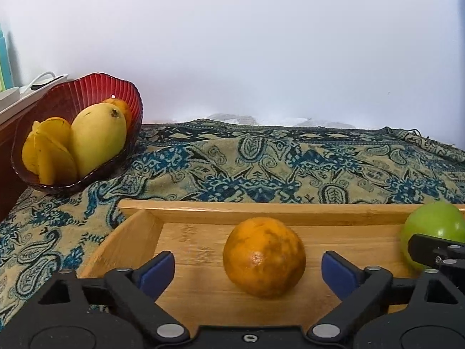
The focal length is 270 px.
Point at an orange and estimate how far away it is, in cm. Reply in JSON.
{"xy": [264, 256], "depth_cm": 14.9}
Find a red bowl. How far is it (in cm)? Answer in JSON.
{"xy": [73, 93], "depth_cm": 36.4}
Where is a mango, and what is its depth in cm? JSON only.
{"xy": [98, 138], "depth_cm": 27.3}
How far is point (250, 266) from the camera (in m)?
0.149
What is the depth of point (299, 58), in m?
0.449
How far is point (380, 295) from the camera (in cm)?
7.7
